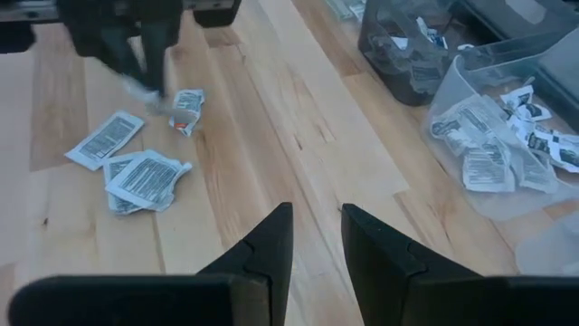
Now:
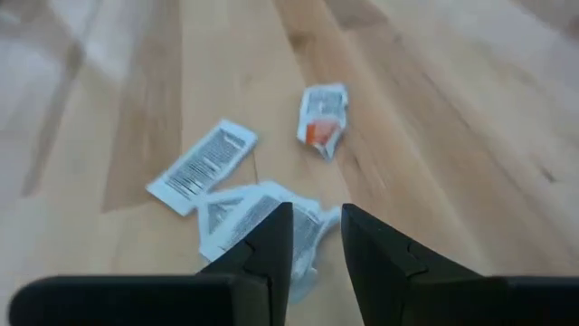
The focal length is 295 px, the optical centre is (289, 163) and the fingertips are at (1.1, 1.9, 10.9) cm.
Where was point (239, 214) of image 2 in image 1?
[130, 168]
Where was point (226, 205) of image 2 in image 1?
[122, 163]
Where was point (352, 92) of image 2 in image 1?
[208, 95]
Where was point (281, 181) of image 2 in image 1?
[158, 149]
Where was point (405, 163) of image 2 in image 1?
[231, 140]
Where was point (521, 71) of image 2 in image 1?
[306, 86]
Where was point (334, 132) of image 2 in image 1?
[192, 120]
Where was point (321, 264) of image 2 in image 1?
[176, 192]
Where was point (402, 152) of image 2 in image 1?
[230, 133]
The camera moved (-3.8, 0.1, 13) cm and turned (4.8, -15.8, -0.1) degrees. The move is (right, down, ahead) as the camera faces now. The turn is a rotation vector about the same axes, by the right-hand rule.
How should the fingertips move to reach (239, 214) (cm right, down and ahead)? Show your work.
In image 1: (130, 168)
Lens distortion: small
Corrected for the turn = (130, 168) rotated by (-4.8, 15.8, 0.1) degrees = (223, 191)
Disparity in y = 191 − 214 = -23 px
Pixels from centre = 191 − 163 = 28 px
Depth = (focal length × move down − pixels from centre × move ahead) ÷ disparity = (295 × 0.1 − 28 × 13) ÷ (-23) = (29.5 − 364) ÷ (-23) = -334.5 ÷ (-23) = 14.5 cm
Right of the camera = (x − centre x) × depth ÷ focal length = (239 − 289) × 14.5 ÷ 295 = -2.5 cm
Down from the camera = (y − centre y) × depth ÷ focal length = (214 − 163) × 14.5 ÷ 295 = 2.5 cm
Offset = (right, down, depth) − fingertips = (-2.5, 2.5, 14.5) − (1.1, 1.9, 10.9) = (-3.6, 0.6, 3.6) cm
Between the fingers? no
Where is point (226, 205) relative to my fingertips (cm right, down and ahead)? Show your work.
In image 1: (122, 163)
Lens distortion: small
Corrected for the turn = (122, 163) rotated by (-4.8, 15.8, 0.1) degrees = (217, 186)
Disparity in y = 186 − 205 = -19 px
Pixels from centre = 186 − 163 = 23 px
Depth = (focal length × move down − pixels from centre × move ahead) ÷ disparity = (295 × 0.1 − 23 × 13) ÷ (-19) = (29.5 − 299) ÷ (-19) = -269.5 ÷ (-19) = 14.2 cm
Right of the camera = (x − centre x) × depth ÷ focal length = (226 − 289) × 14.2 ÷ 295 = -3.0 cm
Down from the camera = (y − centre y) × depth ÷ focal length = (205 − 163) × 14.2 ÷ 295 = 2.0 cm
Offset = (right, down, depth) − fingertips = (-3.0, 2.0, 14.2) − (1.1, 1.9, 10.9) = (-4.1, 0.1, 3.3) cm
Between the fingers? no
